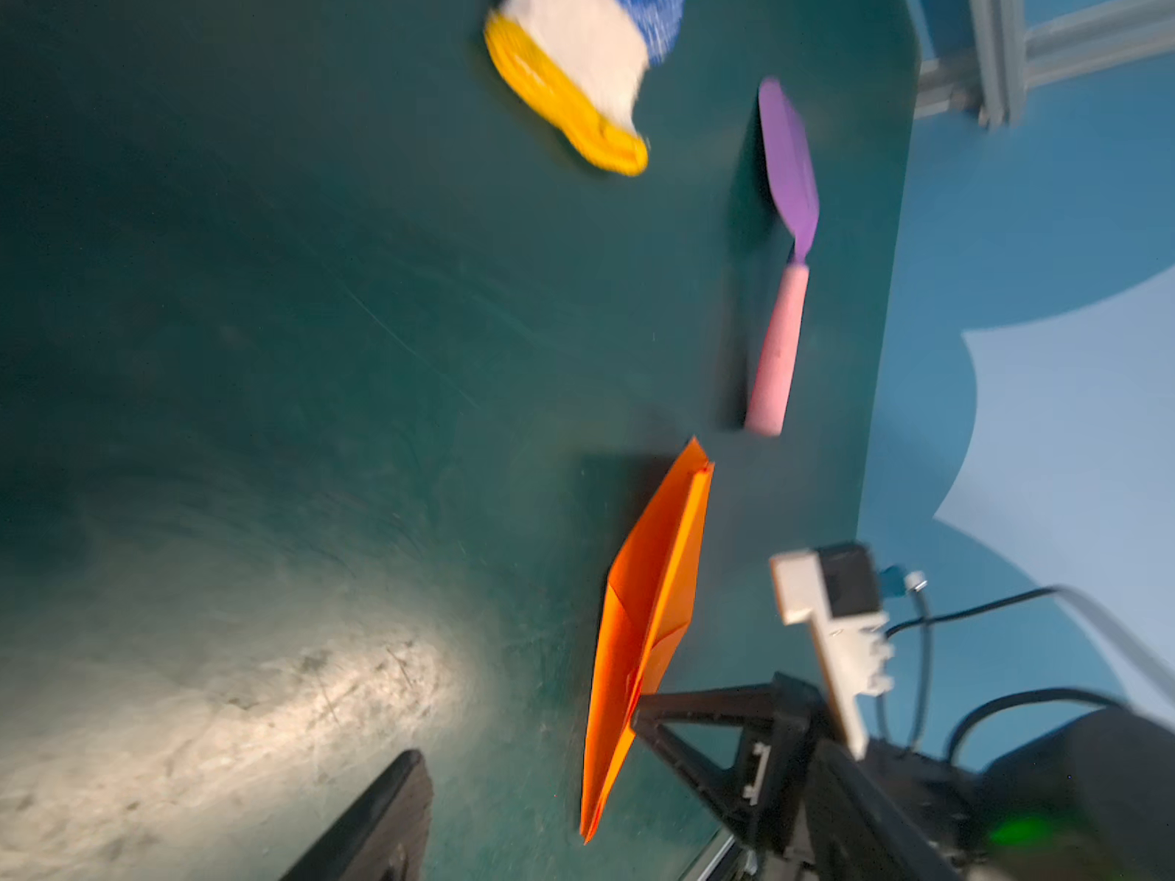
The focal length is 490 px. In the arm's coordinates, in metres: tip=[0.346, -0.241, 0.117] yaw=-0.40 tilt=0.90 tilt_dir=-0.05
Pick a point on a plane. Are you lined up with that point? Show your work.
Plane: at (648, 602)
Going straight down, the gripper lands at: (362, 593)
Offset right in the picture: about 0.132 m
Offset up in the picture: about -0.046 m
Picture right, in the arm's axes = (cos(yaw), sin(yaw)) = (cos(-0.40), sin(-0.40)) = (0.921, -0.389)
Picture up, in the arm's axes = (-sin(yaw), cos(yaw)) = (0.389, 0.921)
Move = offset right * picture right + offset up * picture up = 0.132 * (0.921, -0.389) + (-0.046) * (0.389, 0.921) = (0.104, -0.094) m
Target = tip + move = (0.346, -0.241) + (0.104, -0.094) = (0.450, -0.335) m
Length of the move = sqrt(0.104^2 + (-0.094)^2) = 0.140 m
Lined up (within 0.02 m)? 0.140 >= 0.02, so no
